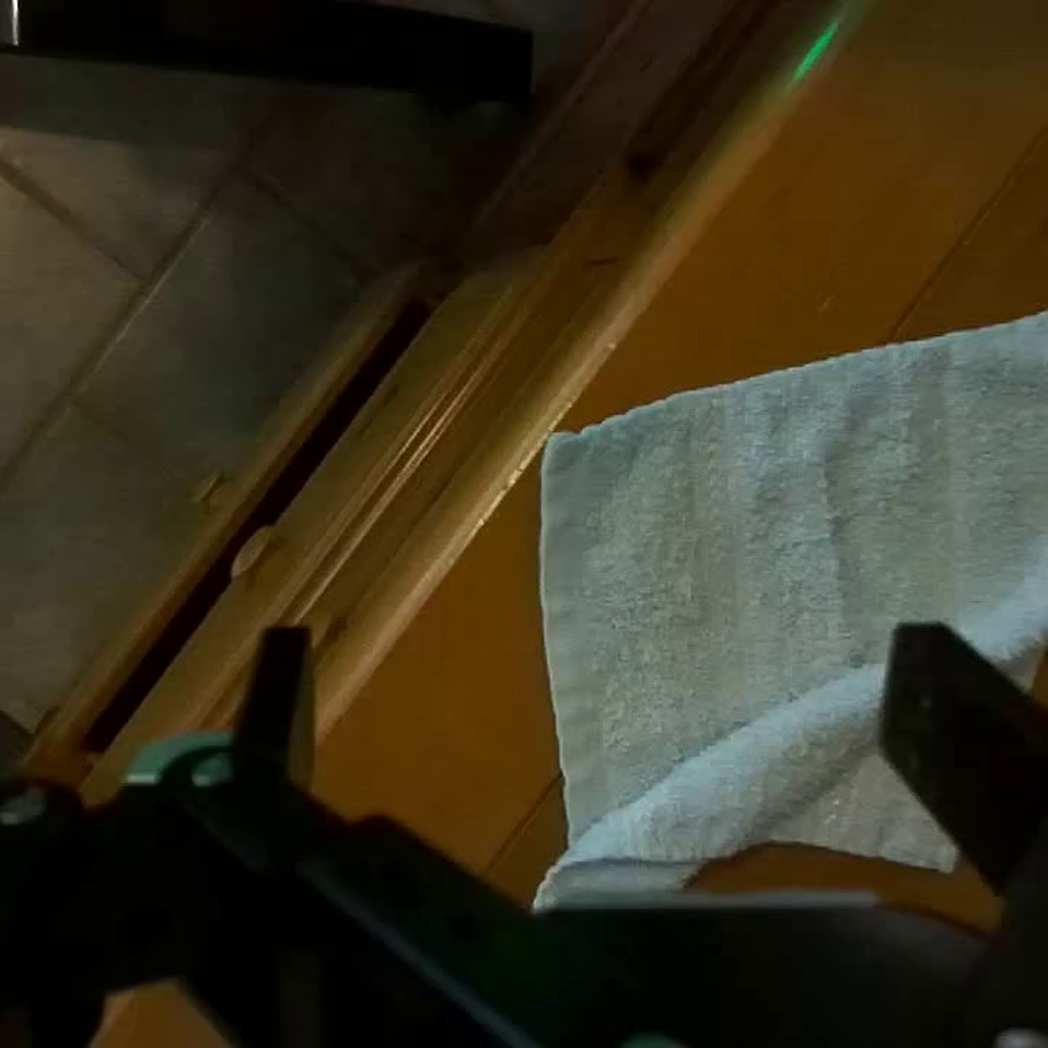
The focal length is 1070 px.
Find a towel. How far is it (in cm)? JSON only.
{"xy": [826, 499], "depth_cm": 38.0}
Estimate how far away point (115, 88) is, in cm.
111.7
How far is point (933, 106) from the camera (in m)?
0.372
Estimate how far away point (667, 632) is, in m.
0.376
